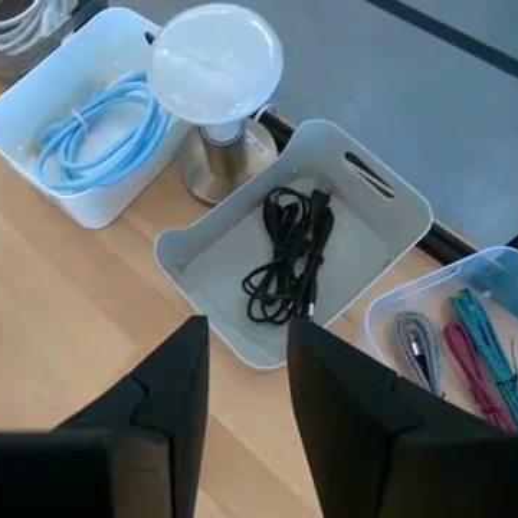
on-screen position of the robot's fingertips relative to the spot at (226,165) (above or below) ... below
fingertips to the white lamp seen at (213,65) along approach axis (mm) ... 250
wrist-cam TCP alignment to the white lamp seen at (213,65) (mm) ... left 7 / up 66
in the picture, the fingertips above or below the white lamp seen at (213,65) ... below
